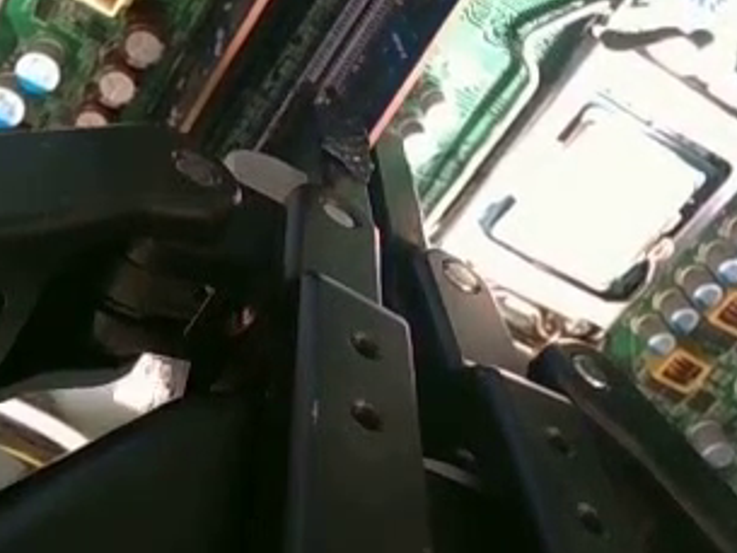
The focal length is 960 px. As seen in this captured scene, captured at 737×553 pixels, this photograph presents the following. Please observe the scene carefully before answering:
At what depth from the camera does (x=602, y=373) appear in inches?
4.80

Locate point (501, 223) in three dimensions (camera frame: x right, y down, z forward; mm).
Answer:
(27, -11, 196)

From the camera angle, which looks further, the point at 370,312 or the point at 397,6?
the point at 397,6

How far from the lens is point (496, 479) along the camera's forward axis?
0.299 ft

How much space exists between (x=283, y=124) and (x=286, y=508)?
10.7 cm

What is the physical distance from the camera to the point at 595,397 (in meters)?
0.116

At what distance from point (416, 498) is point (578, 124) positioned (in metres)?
0.122

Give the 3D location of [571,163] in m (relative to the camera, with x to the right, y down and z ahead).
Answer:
(0.040, -0.022, 0.189)

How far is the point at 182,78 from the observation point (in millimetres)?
162

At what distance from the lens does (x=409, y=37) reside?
16.6cm

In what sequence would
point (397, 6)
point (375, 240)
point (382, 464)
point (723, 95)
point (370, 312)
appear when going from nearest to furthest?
1. point (382, 464)
2. point (370, 312)
3. point (375, 240)
4. point (397, 6)
5. point (723, 95)

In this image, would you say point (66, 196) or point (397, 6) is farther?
point (397, 6)

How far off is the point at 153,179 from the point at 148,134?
0.39 inches

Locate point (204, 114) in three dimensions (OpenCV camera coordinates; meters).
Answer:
(-0.029, -0.028, 0.163)

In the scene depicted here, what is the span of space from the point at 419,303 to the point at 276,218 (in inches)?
0.84

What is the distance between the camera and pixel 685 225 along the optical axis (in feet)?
0.656

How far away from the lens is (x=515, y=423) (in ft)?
0.312

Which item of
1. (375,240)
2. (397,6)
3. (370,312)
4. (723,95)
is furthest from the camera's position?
(723,95)

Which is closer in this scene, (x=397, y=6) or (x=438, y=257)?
(x=438, y=257)

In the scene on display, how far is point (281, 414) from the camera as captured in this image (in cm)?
8.3

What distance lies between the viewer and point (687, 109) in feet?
0.611

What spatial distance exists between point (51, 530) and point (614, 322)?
0.541ft

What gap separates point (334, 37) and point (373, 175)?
3.1 cm
